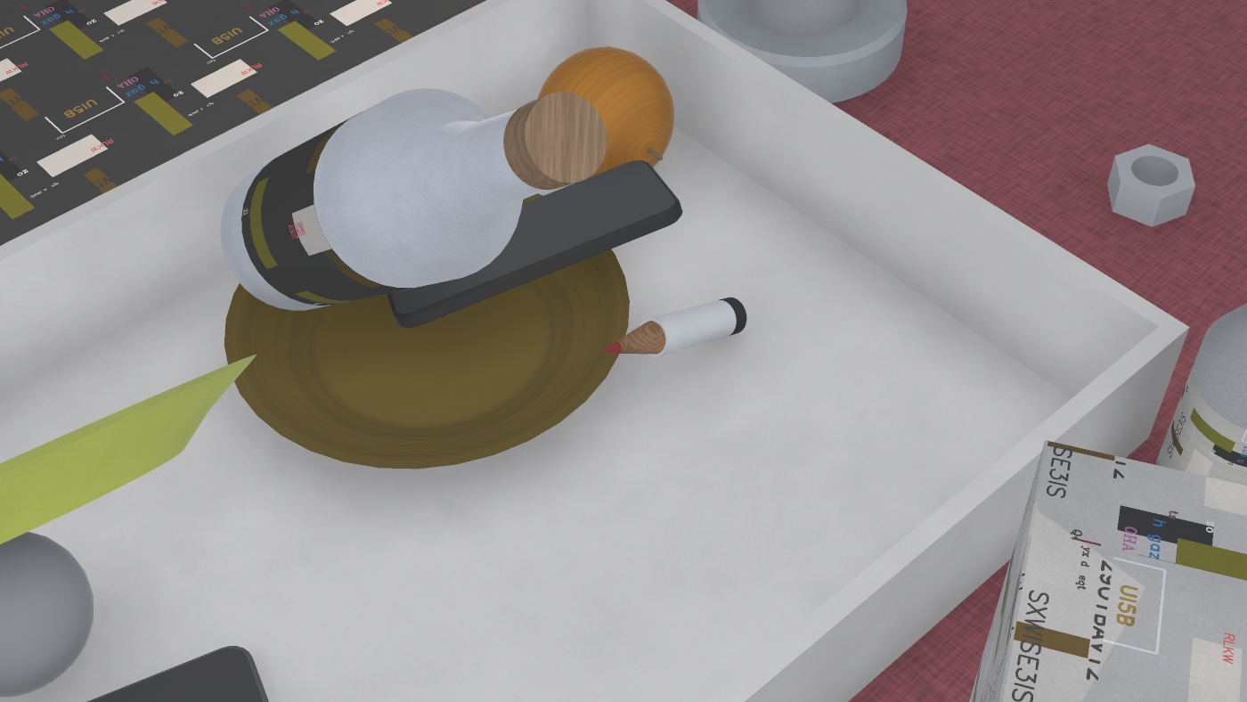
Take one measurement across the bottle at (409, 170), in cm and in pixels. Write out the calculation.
Real span ~ 7.3 cm
Edges: (393, 95), (434, 282)
Span in pixels = sqrt((434 - 393)**2 + (282 - 95)**2) = 191 px
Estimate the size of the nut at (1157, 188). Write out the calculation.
Real span ~ 4.3 cm
Edges: (1110, 171), (1190, 200)
Span in pixels = sqrt((1190 - 1110)**2 + (200 - 171)**2) = 85 px
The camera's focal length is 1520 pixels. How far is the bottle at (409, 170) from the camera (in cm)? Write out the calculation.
Depth = focal length * real span / span in pixels = 1520 * 7.3 / 191 = 58.1 cm
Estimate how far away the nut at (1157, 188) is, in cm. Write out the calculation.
Depth = focal length * real span / span in pixels = 1520 * 4.3 / 85 = 76.9 cm
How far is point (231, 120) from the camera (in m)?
1.859
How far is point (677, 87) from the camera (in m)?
0.843
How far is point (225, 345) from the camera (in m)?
0.723
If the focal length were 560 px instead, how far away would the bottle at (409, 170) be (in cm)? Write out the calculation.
Depth = focal length * real span / span in pixels = 560 * 7.3 / 191 = 21.4 cm
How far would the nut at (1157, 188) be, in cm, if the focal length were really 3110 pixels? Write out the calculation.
Depth = focal length * real span / span in pixels = 3110 * 4.3 / 85 = 157.3 cm
